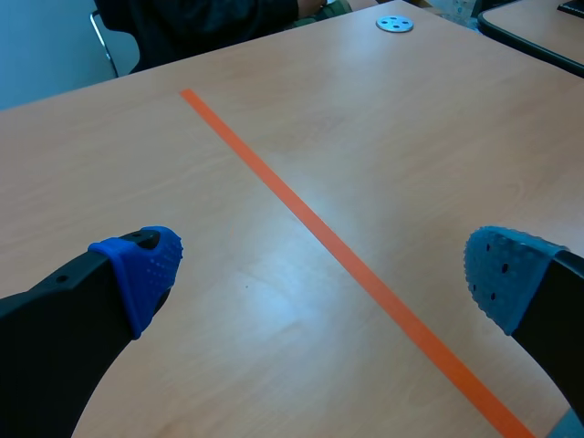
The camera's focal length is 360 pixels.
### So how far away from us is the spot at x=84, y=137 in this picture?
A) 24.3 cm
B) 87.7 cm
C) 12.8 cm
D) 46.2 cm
D

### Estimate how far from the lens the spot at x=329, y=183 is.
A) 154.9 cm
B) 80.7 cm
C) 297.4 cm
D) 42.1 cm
D

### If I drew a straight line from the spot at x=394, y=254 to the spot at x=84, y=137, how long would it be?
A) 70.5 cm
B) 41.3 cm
B

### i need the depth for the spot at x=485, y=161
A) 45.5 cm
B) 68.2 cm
A

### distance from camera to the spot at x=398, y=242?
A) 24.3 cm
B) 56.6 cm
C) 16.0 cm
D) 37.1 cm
D

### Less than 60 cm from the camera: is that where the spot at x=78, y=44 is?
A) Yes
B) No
B

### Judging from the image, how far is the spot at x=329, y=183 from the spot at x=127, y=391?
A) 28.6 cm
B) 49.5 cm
A

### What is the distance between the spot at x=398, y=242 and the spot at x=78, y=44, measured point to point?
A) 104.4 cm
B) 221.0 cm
A

